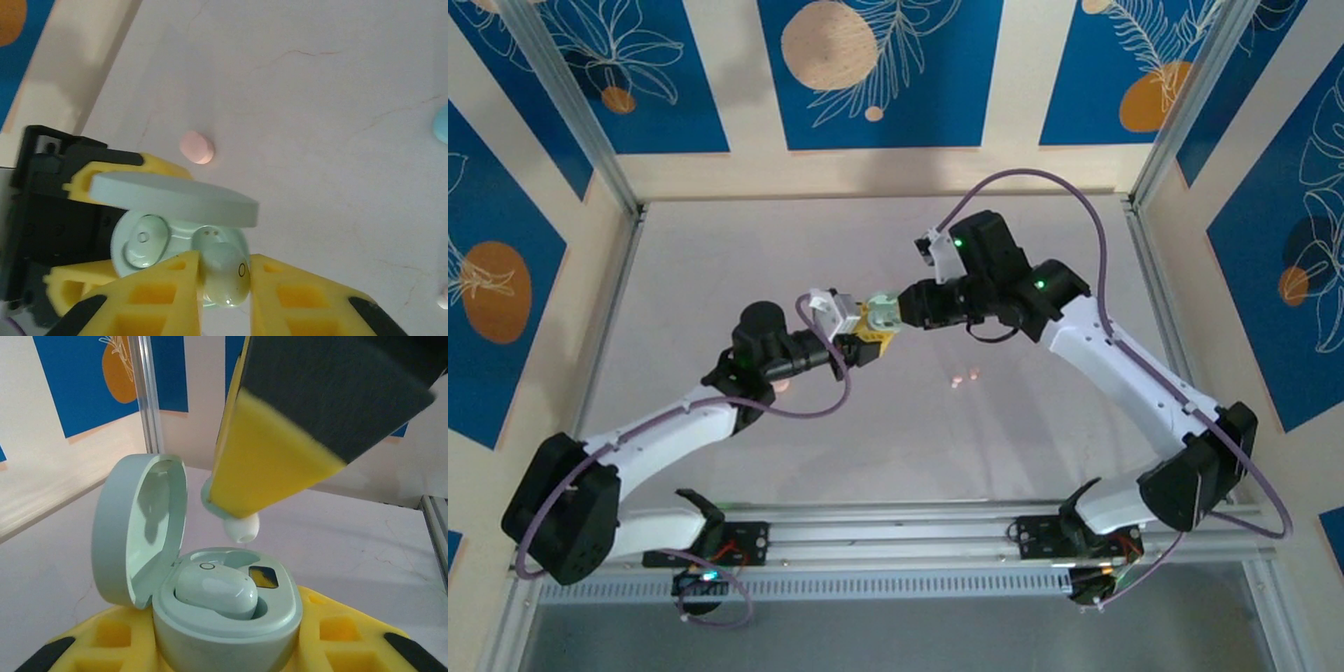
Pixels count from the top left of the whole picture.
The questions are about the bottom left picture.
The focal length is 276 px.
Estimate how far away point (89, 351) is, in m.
0.597
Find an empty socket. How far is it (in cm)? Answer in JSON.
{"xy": [238, 558], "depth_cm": 9.9}
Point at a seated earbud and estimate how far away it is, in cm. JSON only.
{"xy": [213, 591], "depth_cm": 6.5}
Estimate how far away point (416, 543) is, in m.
0.483
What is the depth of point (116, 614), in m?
0.069
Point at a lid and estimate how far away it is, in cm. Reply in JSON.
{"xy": [140, 525], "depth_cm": 8.3}
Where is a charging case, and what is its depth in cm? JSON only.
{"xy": [231, 623], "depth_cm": 5.9}
